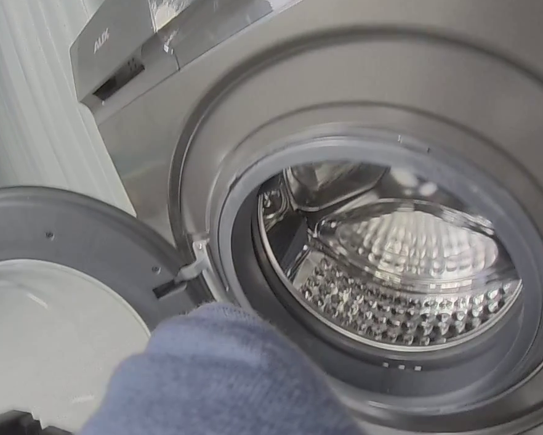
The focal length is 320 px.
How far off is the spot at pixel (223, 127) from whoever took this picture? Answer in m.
The distance from the camera to the spot at pixel (223, 127) is 0.284 m.
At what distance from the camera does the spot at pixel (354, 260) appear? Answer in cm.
The spot at pixel (354, 260) appears at a camera distance of 61.4 cm.
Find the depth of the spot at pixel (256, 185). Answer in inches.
In camera coordinates, the spot at pixel (256, 185) has a depth of 11.3 in.
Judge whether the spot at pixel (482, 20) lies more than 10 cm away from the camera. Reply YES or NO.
YES
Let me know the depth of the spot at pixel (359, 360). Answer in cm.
The spot at pixel (359, 360) is at a depth of 41.6 cm.
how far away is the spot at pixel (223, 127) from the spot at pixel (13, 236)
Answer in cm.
The Euclidean distance from the spot at pixel (13, 236) to the spot at pixel (223, 127) measures 27.2 cm.
